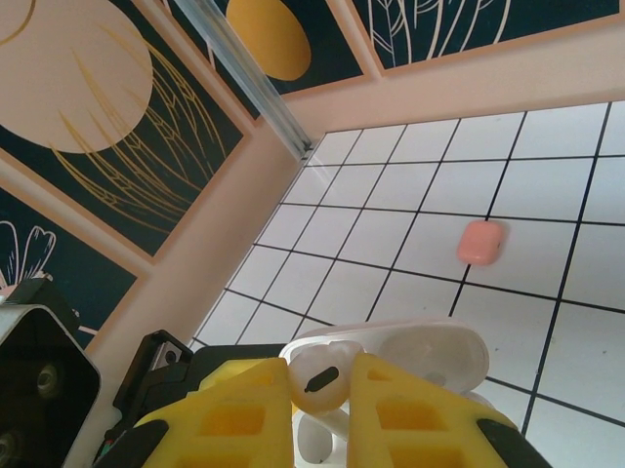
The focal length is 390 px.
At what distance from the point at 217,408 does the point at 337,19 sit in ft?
2.15

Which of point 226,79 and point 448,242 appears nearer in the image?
point 448,242

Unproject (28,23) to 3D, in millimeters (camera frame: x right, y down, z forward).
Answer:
(-392, -296, 529)

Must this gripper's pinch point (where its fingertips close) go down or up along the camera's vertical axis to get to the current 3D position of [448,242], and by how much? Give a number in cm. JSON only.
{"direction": "up", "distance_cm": 2.9}

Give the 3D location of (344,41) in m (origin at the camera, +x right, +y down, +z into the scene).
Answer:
(0.053, -0.324, 0.631)

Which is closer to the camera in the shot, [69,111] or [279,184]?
[69,111]

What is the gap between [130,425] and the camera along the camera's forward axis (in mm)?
131

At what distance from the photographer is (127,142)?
636 millimetres

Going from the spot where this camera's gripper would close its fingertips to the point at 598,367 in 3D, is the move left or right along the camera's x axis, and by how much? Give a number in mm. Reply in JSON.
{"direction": "right", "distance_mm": 251}

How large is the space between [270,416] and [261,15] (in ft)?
2.41

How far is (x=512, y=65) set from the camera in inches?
20.93

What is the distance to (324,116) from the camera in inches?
31.62

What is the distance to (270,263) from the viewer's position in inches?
26.50

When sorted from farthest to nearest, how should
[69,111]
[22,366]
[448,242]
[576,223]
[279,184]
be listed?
[279,184] → [69,111] → [448,242] → [576,223] → [22,366]

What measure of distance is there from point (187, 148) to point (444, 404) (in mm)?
719

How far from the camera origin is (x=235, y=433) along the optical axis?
0.237 feet

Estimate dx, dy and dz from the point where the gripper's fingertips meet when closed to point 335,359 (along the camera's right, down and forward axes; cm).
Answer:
(0.4, -0.5, 0.1)

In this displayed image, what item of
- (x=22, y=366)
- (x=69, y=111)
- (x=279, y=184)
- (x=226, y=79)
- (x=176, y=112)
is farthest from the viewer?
(x=279, y=184)

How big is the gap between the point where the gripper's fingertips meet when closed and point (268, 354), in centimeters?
4.8

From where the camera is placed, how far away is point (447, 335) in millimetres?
103

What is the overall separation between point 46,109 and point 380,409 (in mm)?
660

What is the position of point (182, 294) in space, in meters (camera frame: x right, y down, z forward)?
(-0.243, 0.107, 0.720)

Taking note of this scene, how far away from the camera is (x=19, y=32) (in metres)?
0.52

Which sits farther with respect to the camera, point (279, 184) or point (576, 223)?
point (279, 184)

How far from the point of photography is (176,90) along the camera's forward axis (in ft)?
2.25

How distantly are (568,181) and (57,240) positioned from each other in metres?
0.70

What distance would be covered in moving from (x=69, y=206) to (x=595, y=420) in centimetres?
68.9
